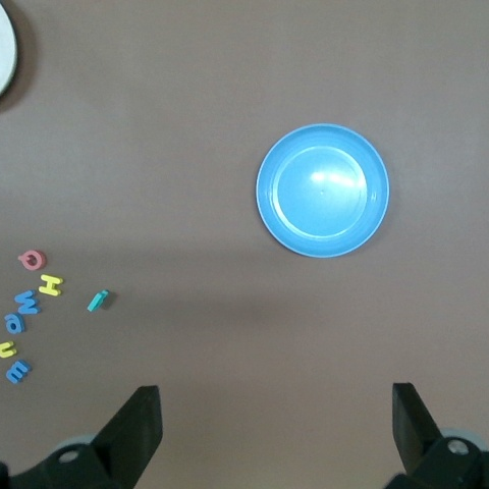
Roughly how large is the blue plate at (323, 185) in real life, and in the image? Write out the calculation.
Real span: about 19.6 cm
Edges: (322, 124), (322, 257)
Span in the image = 257 - 124 = 133 px
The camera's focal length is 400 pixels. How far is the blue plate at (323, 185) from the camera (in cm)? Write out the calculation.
Depth = focal length * real span / span in the image = 400 * 19.6 / 133 = 58.9 cm
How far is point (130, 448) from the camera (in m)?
0.123
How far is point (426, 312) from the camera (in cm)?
62.4
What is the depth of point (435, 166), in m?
0.597
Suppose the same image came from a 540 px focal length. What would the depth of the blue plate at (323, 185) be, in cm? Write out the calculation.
Depth = focal length * real span / span in the image = 540 * 19.6 / 133 = 79.6 cm
